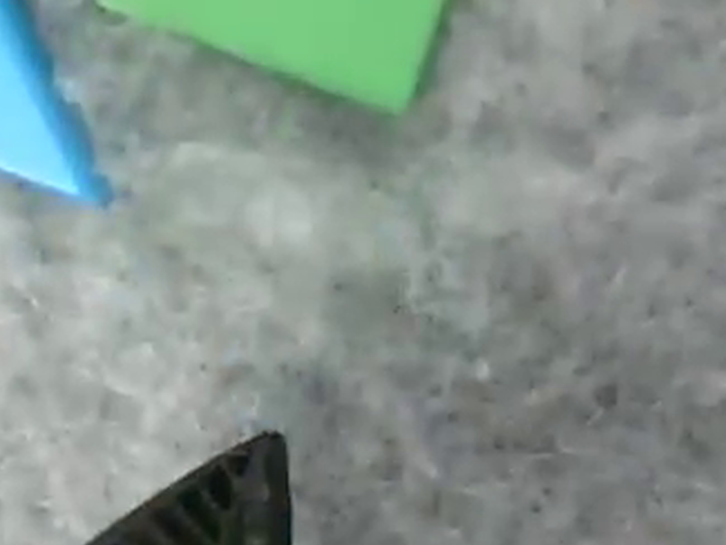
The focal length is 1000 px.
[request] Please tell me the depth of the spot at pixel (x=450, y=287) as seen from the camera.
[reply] Roughly 4.9 inches
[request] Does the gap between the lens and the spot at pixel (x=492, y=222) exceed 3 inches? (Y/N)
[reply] Y
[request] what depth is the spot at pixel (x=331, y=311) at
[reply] Roughly 4.9 inches
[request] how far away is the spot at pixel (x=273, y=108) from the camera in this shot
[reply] Roughly 4.7 inches
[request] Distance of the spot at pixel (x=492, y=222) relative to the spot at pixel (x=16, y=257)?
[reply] Roughly 2.3 inches
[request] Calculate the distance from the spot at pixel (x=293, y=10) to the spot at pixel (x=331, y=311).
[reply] Roughly 1.4 inches
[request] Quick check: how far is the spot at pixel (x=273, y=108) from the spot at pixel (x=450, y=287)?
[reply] Roughly 1.2 inches
